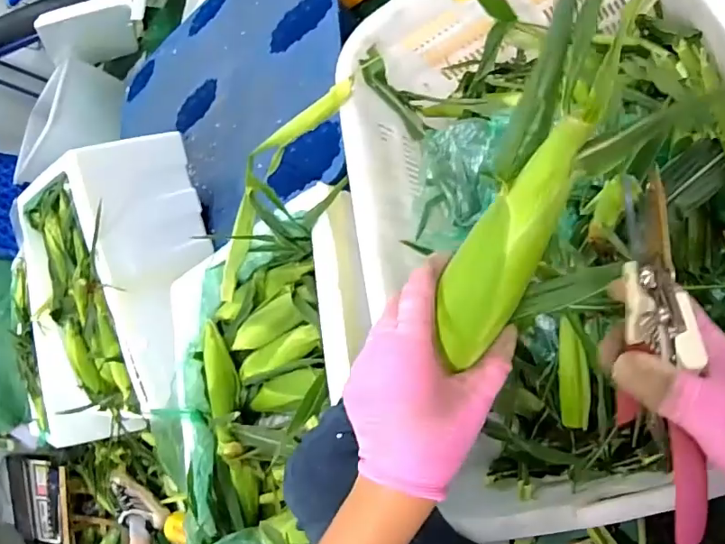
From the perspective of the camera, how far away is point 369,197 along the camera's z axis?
66.8cm

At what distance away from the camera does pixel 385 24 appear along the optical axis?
2.340 ft

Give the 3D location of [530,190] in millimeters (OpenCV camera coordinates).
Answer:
(94, -46, 298)

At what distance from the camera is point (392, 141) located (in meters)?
0.744

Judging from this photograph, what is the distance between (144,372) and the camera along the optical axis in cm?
112.7

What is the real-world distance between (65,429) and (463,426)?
4.791 ft

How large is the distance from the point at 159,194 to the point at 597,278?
3.465ft

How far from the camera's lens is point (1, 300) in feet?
6.009

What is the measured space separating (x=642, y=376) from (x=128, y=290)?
107.0cm

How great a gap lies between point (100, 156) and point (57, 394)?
0.735m

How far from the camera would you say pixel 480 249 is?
0.320 meters

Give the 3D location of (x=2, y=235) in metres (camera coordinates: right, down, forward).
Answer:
(-1.558, -0.153, 2.018)

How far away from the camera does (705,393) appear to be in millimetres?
223

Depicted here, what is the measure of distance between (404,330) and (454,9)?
0.579 metres

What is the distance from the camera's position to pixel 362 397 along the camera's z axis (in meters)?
0.351

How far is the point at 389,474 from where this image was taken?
33.0cm

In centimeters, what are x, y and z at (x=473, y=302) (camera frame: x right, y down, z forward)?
(6.7, 1.8, 32.7)
